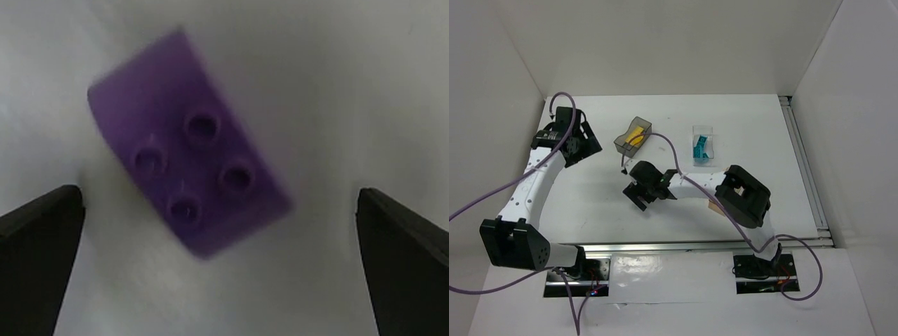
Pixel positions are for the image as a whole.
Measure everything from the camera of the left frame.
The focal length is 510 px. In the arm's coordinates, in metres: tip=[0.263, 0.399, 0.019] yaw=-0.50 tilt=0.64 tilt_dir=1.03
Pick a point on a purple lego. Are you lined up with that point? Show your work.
Purple lego: at (189, 157)
Spot straight below the gripper: (217, 198)
Error right in the image ≈ -0.007 m
Error up in the image ≈ 0.018 m
Image right, in the arm's axes = (cos(yaw), sin(yaw)) = (cos(-0.50), sin(-0.50)) = (0.878, -0.479)
Image up, in the arm's axes = (-sin(yaw), cos(yaw)) = (0.479, 0.878)
Move = error right × image right + error up × image up = -0.007 × (0.878, -0.479) + 0.018 × (0.479, 0.878) = (0.002, 0.019) m
Goal = tip + move = (0.263, 0.399) + (0.002, 0.019) = (0.265, 0.418) m
Length of the move = √(0.002² + 0.019²) = 0.019 m
Lined up (within 0.02 m)? 0.019 < 0.02, so yes
